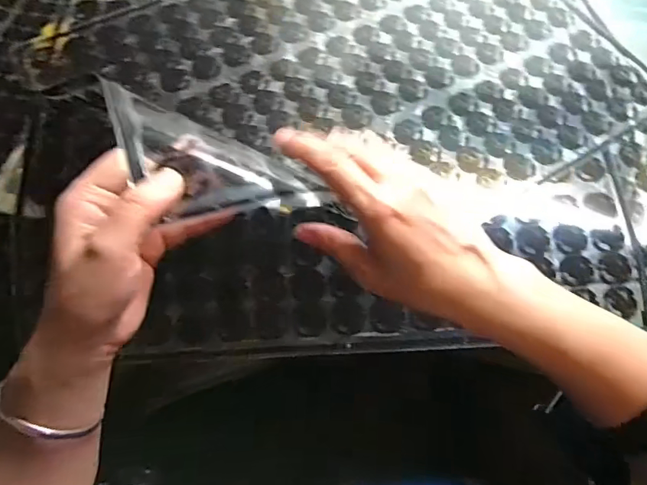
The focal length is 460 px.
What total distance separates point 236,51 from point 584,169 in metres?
0.376

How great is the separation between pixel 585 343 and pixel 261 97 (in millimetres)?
373

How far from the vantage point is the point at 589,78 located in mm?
462

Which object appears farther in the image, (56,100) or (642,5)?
(642,5)

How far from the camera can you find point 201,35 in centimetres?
51.9

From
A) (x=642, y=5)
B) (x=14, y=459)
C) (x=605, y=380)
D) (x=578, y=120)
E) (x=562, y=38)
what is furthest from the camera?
(x=642, y=5)

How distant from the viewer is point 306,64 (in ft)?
1.621

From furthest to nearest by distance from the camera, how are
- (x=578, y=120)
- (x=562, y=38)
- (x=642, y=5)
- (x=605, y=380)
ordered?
(x=642, y=5), (x=562, y=38), (x=578, y=120), (x=605, y=380)

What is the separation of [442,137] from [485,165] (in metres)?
0.051

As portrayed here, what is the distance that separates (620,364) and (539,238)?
0.179 meters

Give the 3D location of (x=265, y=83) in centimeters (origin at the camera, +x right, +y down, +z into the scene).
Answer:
(-5.7, -16.2, 48.6)

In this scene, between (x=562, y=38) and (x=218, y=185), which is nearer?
(x=218, y=185)

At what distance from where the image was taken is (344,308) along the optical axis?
15.68 inches

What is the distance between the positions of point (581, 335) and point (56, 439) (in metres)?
0.317

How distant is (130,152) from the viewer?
28.2 centimetres

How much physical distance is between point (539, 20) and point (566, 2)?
0.151ft

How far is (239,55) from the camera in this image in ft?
1.654

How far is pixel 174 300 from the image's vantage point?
405 mm

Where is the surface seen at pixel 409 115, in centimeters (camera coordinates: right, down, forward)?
(8.8, -12.7, 45.9)

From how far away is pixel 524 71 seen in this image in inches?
18.72

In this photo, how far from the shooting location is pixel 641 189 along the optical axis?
15.92 inches

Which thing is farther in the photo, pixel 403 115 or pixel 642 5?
pixel 642 5

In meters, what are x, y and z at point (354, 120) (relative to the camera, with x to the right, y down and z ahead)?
(0.033, -0.121, 0.460)
